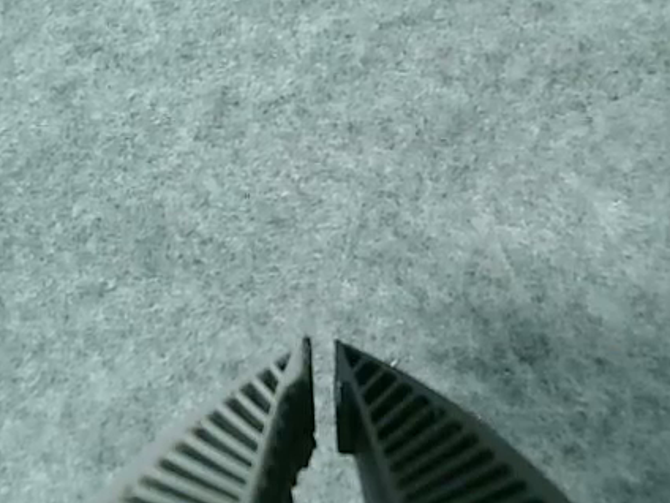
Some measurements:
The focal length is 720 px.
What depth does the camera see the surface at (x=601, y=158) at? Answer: 15.5 cm
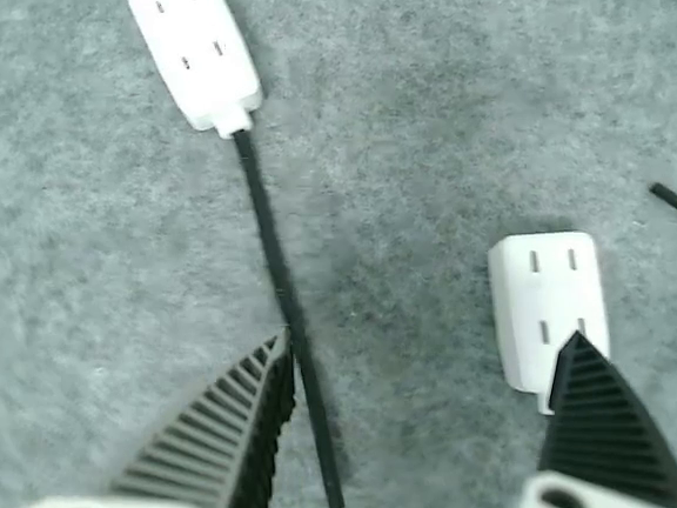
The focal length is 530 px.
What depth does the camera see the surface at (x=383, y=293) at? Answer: 18.3 cm
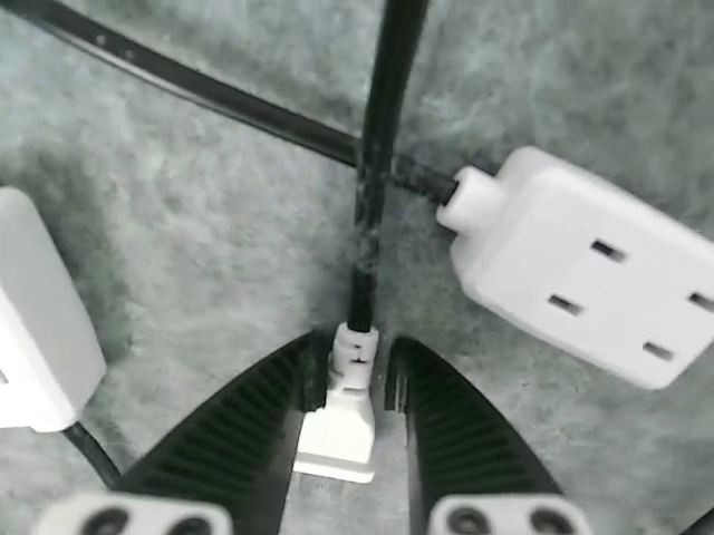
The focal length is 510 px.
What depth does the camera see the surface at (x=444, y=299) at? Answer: 12.3 cm
